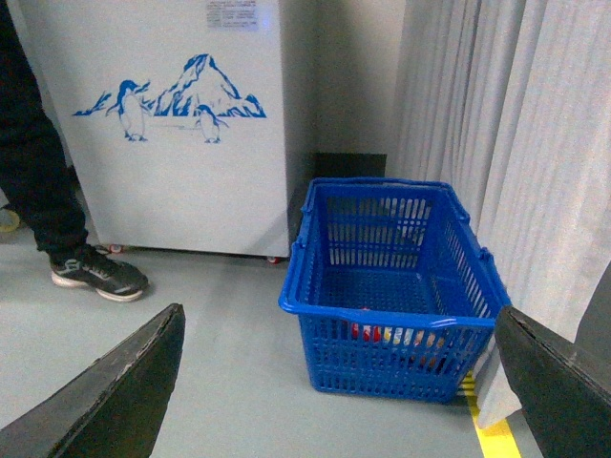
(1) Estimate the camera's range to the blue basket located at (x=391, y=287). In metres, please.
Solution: 0.891
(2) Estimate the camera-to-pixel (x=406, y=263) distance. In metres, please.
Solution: 0.918
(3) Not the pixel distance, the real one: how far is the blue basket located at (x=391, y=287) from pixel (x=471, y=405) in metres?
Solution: 0.296
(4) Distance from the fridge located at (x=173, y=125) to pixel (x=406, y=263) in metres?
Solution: 0.630
